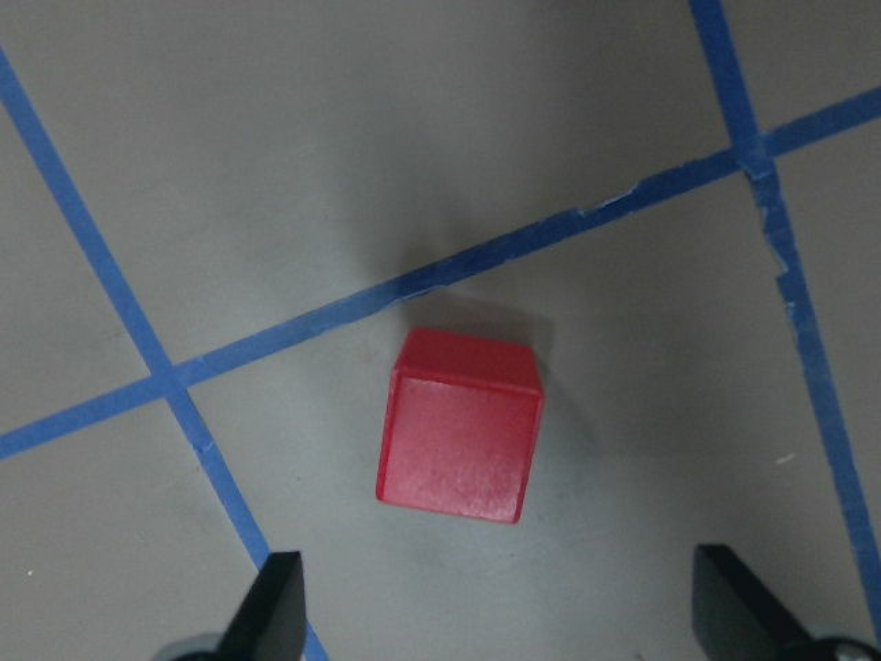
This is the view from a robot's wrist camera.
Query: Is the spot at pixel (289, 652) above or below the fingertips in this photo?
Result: below
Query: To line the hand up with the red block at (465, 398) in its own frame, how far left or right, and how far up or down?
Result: left 0.006 meters and up 0.031 meters
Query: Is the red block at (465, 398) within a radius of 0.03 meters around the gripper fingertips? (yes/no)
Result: no
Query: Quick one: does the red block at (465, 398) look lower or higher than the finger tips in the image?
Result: higher
